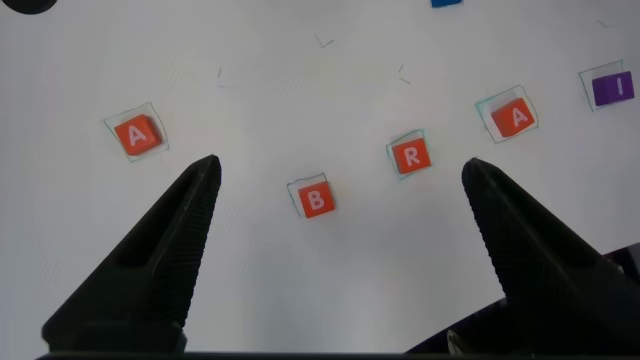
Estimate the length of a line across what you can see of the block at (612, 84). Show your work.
Real span ≈ 2.8 cm
Edge pixels: (610, 75), (616, 101)
Apparent span = √((616 - 610)² + (101 - 75)²) = 27 px
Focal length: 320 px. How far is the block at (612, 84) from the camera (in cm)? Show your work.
Distance from the camera = focal length × real span / apparent span = 320 × 2.8 / 27 = 33.2 cm
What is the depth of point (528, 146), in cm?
34.4
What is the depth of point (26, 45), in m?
0.306
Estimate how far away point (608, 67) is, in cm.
34.9
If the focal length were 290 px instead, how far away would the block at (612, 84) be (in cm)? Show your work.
Distance from the camera = focal length × real span / apparent span = 290 × 2.8 / 27 = 30.1 cm
